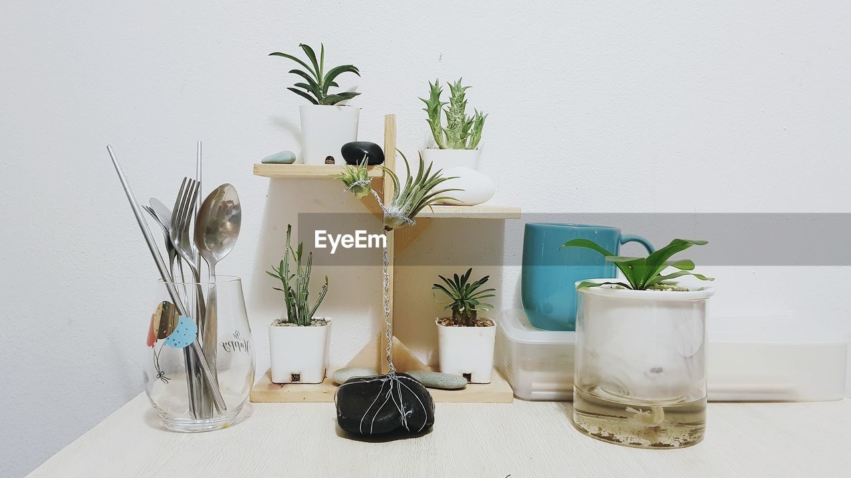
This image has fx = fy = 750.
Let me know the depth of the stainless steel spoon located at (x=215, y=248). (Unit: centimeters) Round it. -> I'd estimate 63 centimeters.
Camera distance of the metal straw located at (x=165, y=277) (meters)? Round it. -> Roughly 0.62 meters.
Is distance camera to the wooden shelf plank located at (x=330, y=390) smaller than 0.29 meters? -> no
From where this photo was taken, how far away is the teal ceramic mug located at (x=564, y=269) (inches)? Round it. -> Roughly 27 inches from the viewpoint.
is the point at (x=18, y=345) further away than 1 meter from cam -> no
